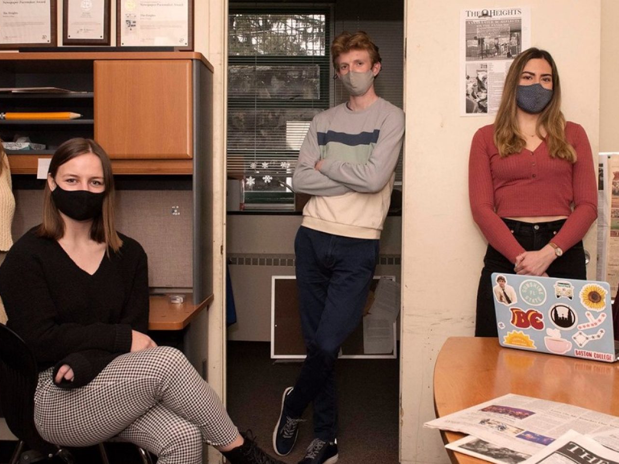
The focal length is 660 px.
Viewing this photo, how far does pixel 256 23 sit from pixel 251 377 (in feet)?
9.14

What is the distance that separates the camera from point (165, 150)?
2507mm

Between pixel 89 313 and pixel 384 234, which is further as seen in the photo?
pixel 384 234

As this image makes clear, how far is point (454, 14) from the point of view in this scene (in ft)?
9.04

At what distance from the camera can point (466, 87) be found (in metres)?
2.75

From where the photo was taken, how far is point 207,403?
6.40ft

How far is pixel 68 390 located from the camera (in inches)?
73.9

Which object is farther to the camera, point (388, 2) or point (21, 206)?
point (388, 2)

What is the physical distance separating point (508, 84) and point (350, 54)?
2.05 ft

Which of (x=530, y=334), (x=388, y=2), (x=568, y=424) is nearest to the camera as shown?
(x=568, y=424)

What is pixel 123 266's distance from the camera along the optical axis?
2.17 metres

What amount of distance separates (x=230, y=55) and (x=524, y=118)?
3.16 m

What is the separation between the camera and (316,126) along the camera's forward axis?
2.83 meters

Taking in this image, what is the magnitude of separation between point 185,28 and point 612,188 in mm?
1975

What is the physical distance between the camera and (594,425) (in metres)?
1.16

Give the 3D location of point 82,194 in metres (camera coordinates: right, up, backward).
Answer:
(-0.71, 0.12, -2.05)

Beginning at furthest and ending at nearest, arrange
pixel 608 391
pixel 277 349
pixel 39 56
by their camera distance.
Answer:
pixel 277 349 > pixel 39 56 > pixel 608 391

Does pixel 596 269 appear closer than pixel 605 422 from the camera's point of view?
No

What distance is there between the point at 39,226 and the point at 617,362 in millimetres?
1700

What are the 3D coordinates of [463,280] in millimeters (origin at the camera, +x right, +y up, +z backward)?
(651, -206, -2796)

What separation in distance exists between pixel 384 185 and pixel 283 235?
2183 mm

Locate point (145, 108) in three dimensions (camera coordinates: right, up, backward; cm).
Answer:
(-62, 47, -250)

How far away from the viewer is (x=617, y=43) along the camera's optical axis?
115 inches
